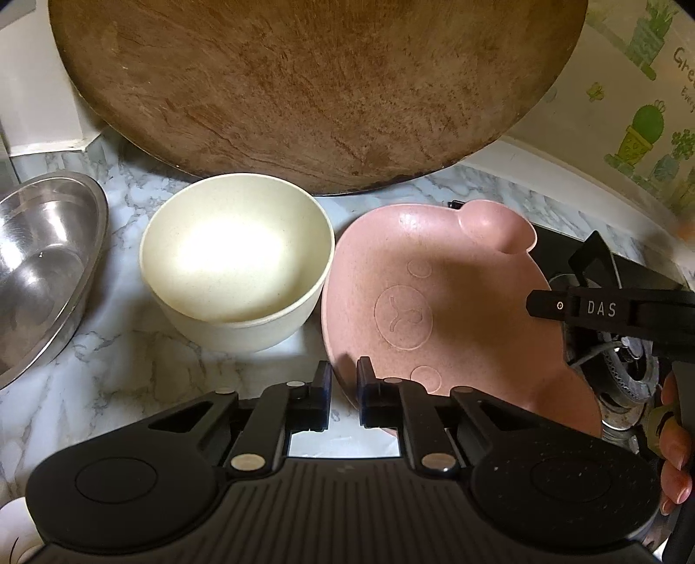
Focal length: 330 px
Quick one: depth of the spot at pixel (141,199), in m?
The depth is 0.251 m.

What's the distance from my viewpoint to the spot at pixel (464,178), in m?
Close to 0.365 m.

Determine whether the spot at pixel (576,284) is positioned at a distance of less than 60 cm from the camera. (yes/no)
Yes.

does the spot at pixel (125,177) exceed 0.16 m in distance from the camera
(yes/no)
Yes.

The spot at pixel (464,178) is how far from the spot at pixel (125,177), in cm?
approx 38.5 cm

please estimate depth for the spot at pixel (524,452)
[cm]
Estimated at 5.7 cm.

